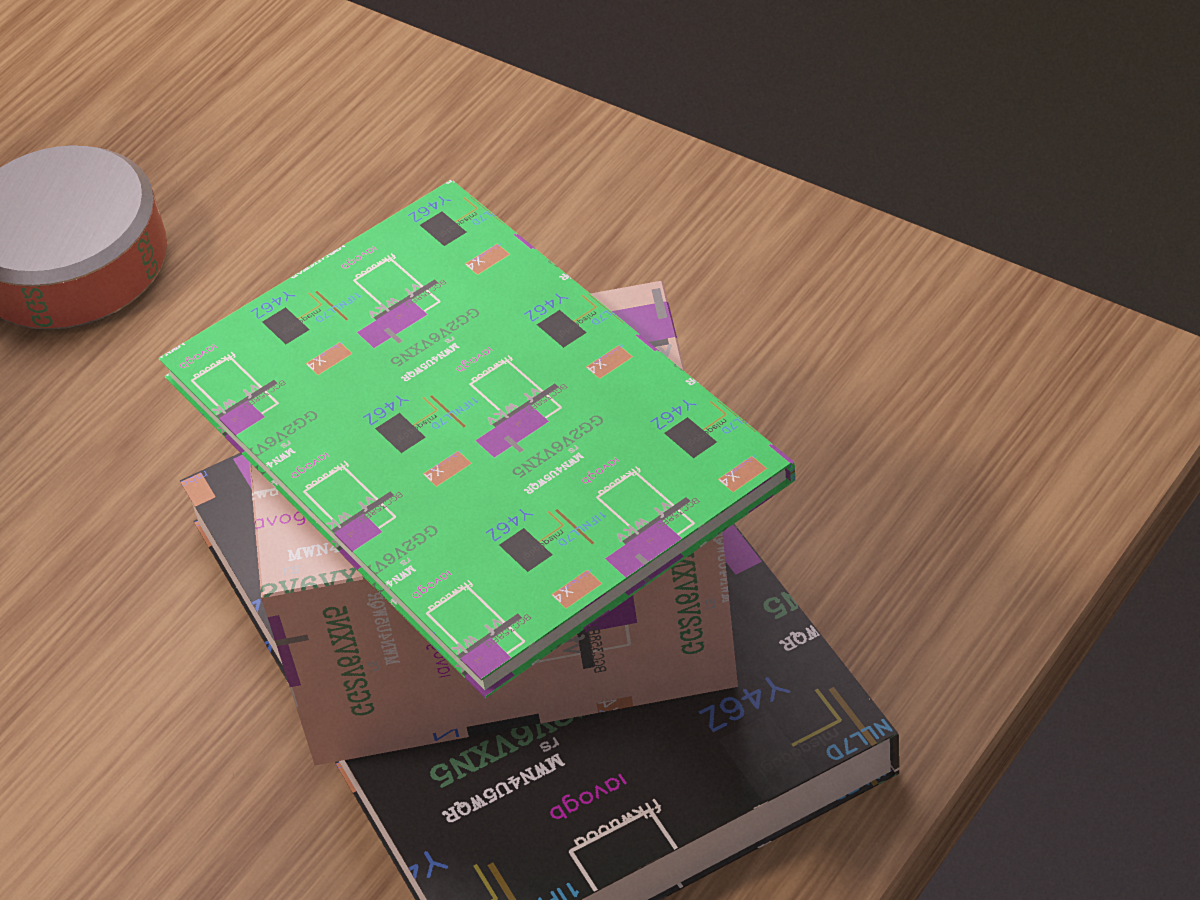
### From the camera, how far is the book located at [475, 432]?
87.0 centimetres.

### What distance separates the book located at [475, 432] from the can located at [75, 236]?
30.2 centimetres.

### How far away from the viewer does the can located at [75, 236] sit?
109.9 centimetres.

